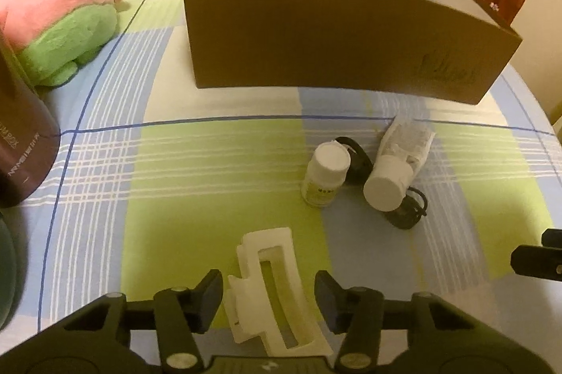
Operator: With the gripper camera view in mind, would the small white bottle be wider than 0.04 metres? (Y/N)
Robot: N
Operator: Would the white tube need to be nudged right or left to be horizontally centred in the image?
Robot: left
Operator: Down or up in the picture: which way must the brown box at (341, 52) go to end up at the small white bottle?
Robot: down
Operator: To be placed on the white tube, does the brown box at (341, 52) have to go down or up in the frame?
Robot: down
